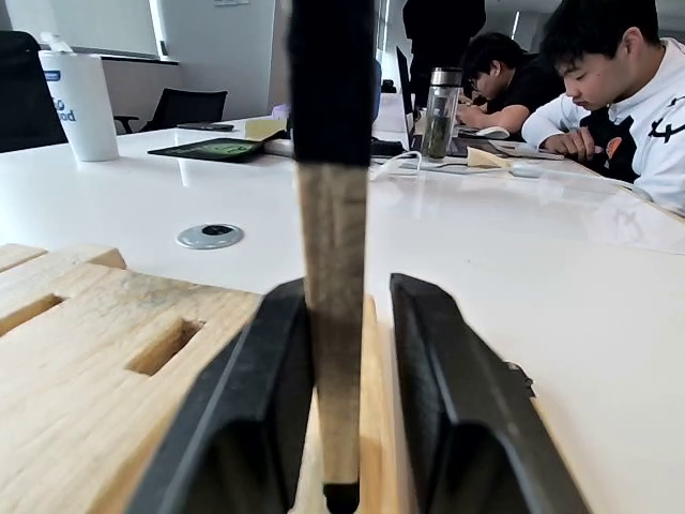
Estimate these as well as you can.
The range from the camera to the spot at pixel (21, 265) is 8.1 in.
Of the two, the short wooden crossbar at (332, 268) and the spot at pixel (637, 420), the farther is the spot at pixel (637, 420).
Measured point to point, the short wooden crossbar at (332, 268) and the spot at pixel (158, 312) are 5.6 in apart.
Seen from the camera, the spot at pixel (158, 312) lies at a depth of 6.6 in.
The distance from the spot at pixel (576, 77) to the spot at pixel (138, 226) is 35.5 in.
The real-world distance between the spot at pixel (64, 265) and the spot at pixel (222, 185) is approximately 11.6 in.
